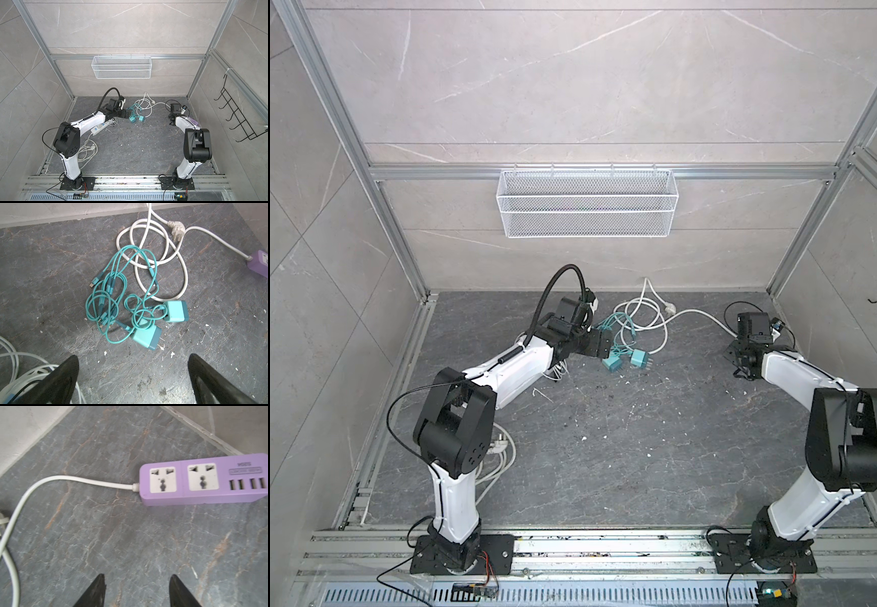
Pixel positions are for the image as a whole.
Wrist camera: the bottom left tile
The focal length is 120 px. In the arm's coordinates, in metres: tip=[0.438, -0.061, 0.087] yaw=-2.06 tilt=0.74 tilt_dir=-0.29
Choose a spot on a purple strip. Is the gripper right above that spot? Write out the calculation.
Purple strip: pixel (208, 479)
Where the gripper would land: (146, 563)
Error right in the picture ≈ 0.086 m
Error up in the picture ≈ 0.099 m
Picture right, in the arm's axes = (cos(yaw), sin(yaw)) = (cos(-2.06), sin(-2.06)) = (-0.470, -0.883)
Picture up, in the arm's axes = (-sin(yaw), cos(yaw)) = (0.883, -0.470)
Move = error right × picture right + error up × picture up = 0.086 × (-0.470, -0.883) + 0.099 × (0.883, -0.470) = (0.047, -0.122) m
Goal = tip + move = (0.438, -0.061) + (0.047, -0.122) = (0.485, -0.183) m
Length of the move = √(0.047² + (-0.122)²) = 0.131 m
Lined up (within 0.02 m)? 0.131 ≥ 0.02, so no
